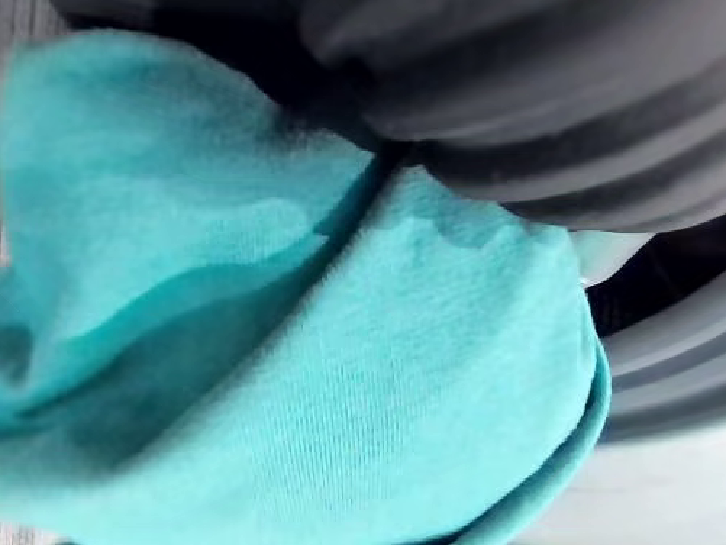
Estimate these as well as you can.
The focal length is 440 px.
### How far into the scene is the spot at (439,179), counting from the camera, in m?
approximately 0.066 meters

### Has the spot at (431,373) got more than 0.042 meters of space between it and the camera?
yes

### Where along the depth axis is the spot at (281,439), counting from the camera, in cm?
approximately 7.4 centimeters

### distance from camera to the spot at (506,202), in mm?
approximately 63 millimeters

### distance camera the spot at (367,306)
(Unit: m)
approximately 0.071 meters

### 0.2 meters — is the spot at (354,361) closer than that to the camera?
yes

